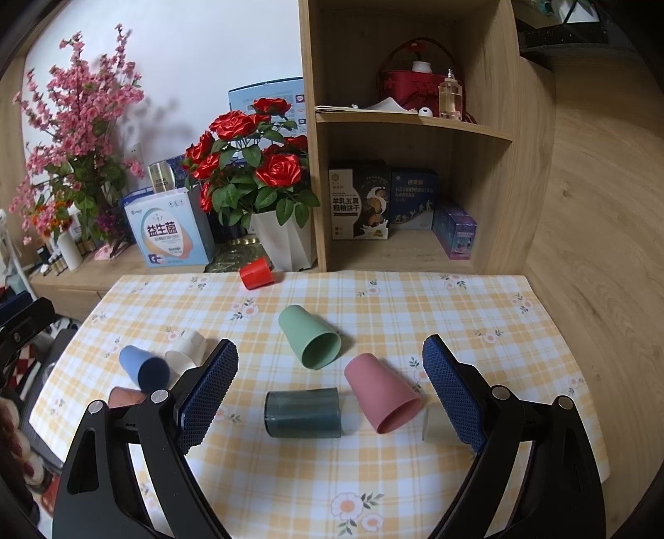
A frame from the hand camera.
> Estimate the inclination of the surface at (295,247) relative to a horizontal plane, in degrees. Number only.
80
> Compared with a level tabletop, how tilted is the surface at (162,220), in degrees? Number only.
89
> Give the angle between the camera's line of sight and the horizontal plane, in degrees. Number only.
34
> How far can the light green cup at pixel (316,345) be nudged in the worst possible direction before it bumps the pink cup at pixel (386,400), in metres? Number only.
0.05
